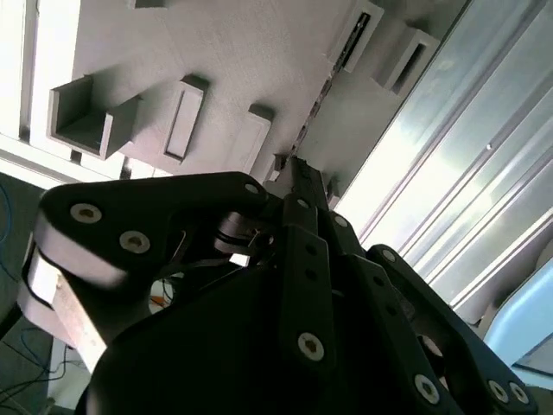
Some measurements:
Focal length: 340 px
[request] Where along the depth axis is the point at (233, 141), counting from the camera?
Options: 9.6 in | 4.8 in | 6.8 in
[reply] 9.6 in
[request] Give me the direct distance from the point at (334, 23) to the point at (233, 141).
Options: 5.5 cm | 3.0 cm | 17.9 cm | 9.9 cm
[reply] 9.9 cm
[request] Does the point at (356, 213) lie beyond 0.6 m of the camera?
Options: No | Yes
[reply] No
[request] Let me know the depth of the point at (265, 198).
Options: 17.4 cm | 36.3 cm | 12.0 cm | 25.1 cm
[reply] 12.0 cm
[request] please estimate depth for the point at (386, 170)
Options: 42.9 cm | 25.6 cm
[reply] 25.6 cm
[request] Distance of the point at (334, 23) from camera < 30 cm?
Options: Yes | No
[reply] Yes
